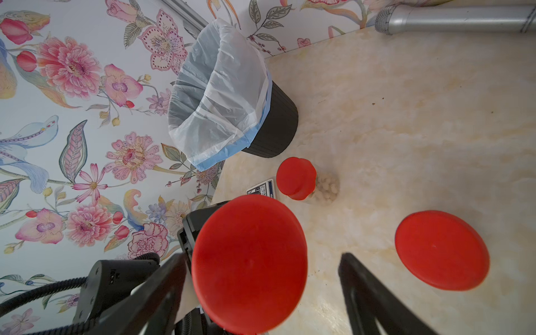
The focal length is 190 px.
Query: Does the hand's line of travel pass the white bag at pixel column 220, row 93 at a distance of 42mm or less?
Options: Yes | No
Result: No
Query: Lateral shift needed to align the end effector with the loose red lid?
Options: right 168mm | left 168mm
Result: right 168mm
Query: How far is the white bag in front of your fingers, counting only the direction they point?
Options: 274mm | 450mm
Result: 274mm
Query: how far forward must the claw go to be level with the loose red lid
Options: 62mm | 33mm
Result: 62mm
